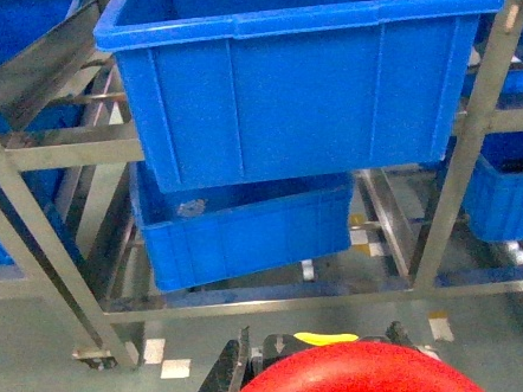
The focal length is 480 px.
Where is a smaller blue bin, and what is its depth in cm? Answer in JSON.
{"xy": [218, 233], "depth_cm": 90.6}
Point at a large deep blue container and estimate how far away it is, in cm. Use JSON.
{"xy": [270, 68], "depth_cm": 42.2}
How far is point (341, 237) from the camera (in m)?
0.99
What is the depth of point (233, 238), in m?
0.92
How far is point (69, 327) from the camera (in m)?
0.99
